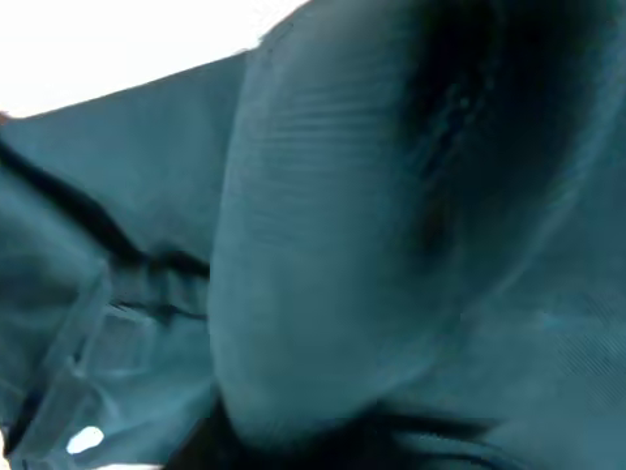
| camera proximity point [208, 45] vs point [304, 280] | point [304, 280] |
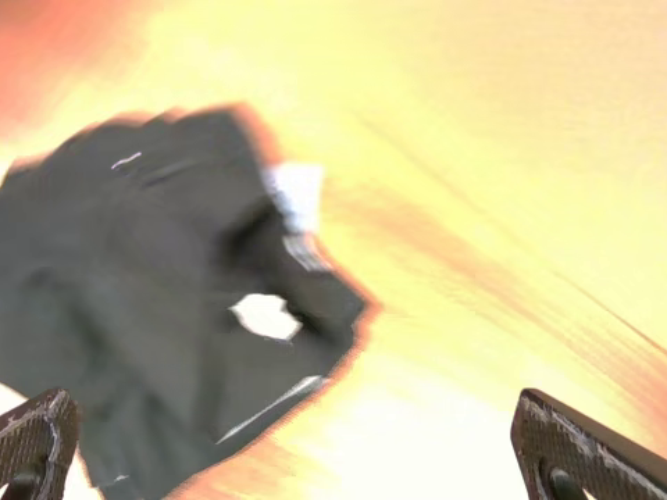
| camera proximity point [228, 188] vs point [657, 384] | point [228, 188] |
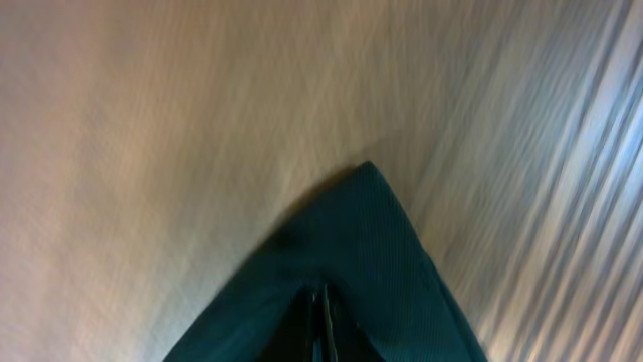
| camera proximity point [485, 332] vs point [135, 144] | point [485, 332] |
